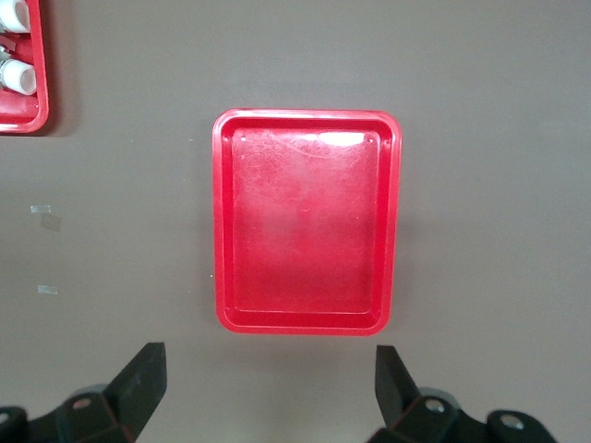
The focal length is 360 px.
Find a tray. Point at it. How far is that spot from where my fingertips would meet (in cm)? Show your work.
Where the fingertips would meet: pixel (274, 353), depth ≈ 16.4 cm
Tray: pixel (307, 231), depth ≈ 54.7 cm
Forward = object depth - fingertip depth = 54.7 - 16.4 = 38.3 cm
Right of the fingertips ≈ 2.5 cm
Down from the fingertips ≈ -4.7 cm
Distance = √(forward² + right² + down²) = √(38.3² + 2.5² + (-4.7)²) = 38.7 cm
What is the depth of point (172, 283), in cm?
56.6
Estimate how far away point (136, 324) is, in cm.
58.0
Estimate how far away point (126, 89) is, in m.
0.518
